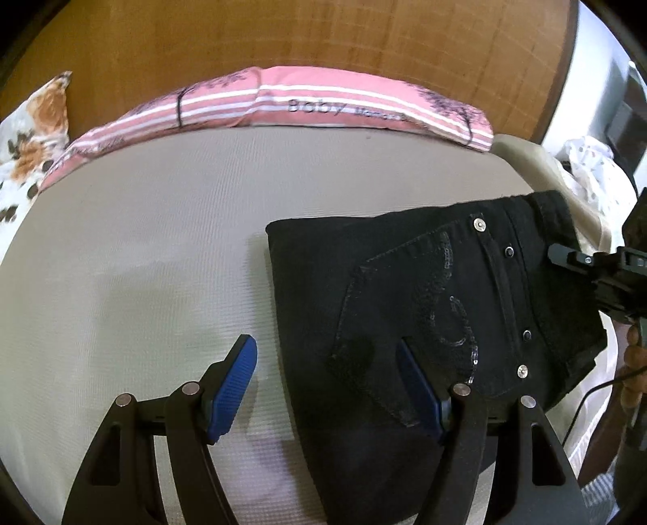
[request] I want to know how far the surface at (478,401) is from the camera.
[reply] 67mm.
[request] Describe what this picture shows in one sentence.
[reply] Two black grippers with blue pads are over a beige bed where a folded black denim garment lies, with a pink striped pillow and a floral pillow near a wooden headboard.
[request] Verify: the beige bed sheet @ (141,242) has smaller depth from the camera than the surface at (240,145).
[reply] Yes.
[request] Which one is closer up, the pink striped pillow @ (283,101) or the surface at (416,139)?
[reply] The pink striped pillow @ (283,101).
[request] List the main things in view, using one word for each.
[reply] Garment, bed, pillows, headboard, grippers, cable
